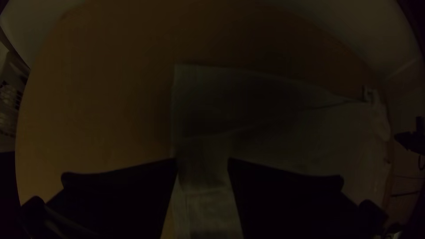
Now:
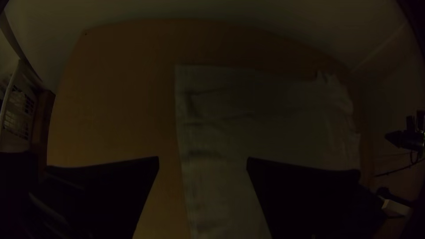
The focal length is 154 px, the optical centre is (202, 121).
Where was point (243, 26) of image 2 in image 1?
[283, 9]
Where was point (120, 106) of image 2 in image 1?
[79, 136]
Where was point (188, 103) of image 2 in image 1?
[195, 143]
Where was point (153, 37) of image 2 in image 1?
[146, 13]
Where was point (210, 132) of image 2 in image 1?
[231, 199]
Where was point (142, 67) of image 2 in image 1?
[117, 64]
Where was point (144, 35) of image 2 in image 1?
[132, 11]
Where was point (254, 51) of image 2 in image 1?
[303, 48]
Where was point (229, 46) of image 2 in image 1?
[268, 34]
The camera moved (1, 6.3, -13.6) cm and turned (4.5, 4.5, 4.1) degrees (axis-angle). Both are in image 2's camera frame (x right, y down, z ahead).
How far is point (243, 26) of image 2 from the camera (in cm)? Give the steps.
Match in image 1: (283, 9)
Lens distortion: too large to triangulate
Depth ≈ 38.8 cm
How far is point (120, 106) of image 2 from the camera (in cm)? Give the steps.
Match in image 1: (79, 136)
Lens distortion: too large to triangulate
Depth ≈ 24.6 cm
